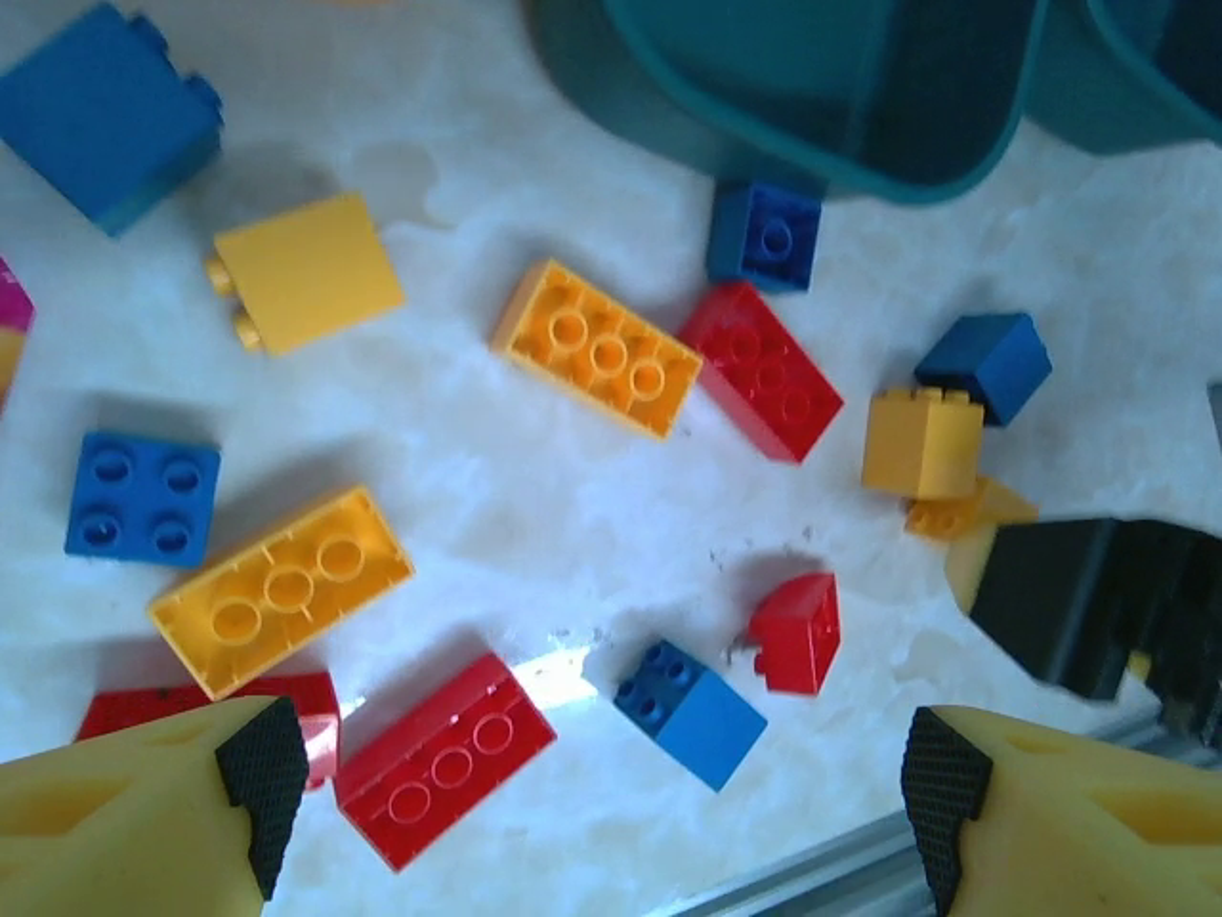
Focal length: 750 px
- object width the red lego seen at (422, 774): 3.5cm
- the red lego seen at (422, 774)-the blue brick seen at (146, 491) closer to camera: the blue brick
